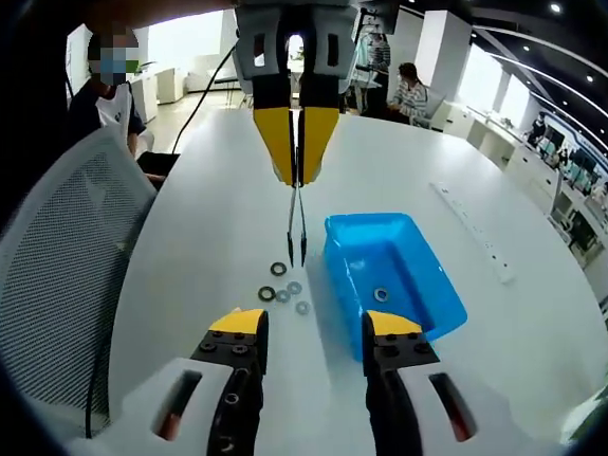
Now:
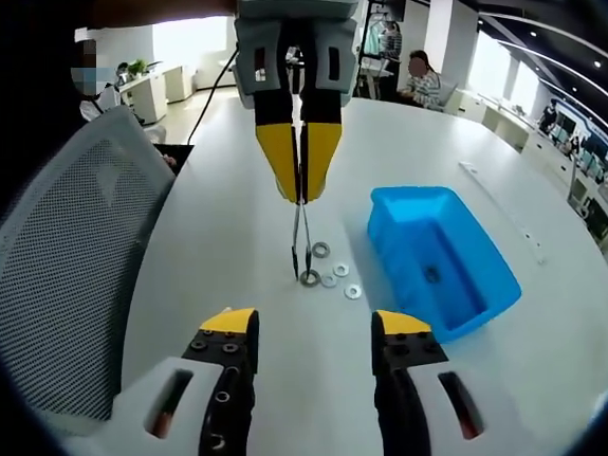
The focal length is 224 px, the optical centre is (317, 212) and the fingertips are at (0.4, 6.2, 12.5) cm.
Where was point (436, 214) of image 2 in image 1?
[393, 237]
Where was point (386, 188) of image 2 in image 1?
[341, 216]
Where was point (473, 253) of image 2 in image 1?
[424, 277]
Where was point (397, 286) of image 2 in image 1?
[345, 306]
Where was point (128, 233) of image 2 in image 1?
[114, 247]
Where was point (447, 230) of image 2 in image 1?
[403, 253]
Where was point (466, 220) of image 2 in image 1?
[420, 244]
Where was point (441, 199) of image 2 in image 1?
[398, 224]
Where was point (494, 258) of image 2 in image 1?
[442, 282]
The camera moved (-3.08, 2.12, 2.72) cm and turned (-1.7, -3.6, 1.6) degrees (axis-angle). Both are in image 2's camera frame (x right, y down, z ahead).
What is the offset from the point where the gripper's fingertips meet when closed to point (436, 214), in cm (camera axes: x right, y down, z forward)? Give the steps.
Same point in image 1: (393, 237)
Lens distortion: too large to triangulate
Estimated depth: about 26.9 cm
Right of the camera: about 15.8 cm
Down from the camera: about 0.3 cm
Offset = (right, down, depth) - fingertips = (15.8, 0.3, 26.9) - (0.4, 6.2, 12.5) = (15.4, -5.9, 14.4) cm
Between the fingers? no
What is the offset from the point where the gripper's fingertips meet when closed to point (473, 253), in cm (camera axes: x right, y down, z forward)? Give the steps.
Same point in image 1: (424, 277)
Lens distortion: too large to triangulate
Estimated depth: about 21.0 cm
Right of the camera: about 17.9 cm
Down from the camera: about 4.7 cm
Offset = (right, down, depth) - fingertips = (17.9, 4.7, 21.0) - (0.4, 6.2, 12.5) = (17.5, -1.5, 8.5) cm
Between the fingers? no
